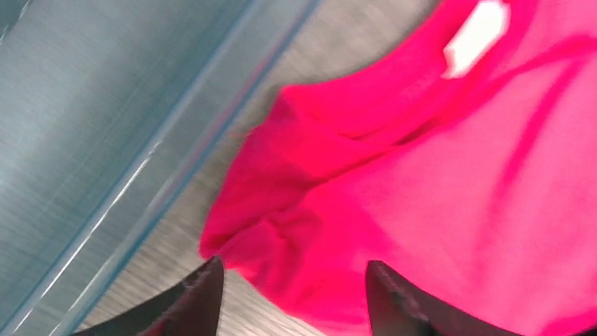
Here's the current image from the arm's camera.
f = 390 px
Assuming the pink fabric located at [474, 182] stays put, should the white label located at [485, 25] be carried down or up in the picture to reach it?
a: up
b: down
b
Horizontally, is the white label located at [485, 25] to the left or right of the gripper in the frame?
a: left
b: right
b
Which side of the pink fabric located at [474, 182] are the jaws on in the picture, left or right?
a: left
b: right
a
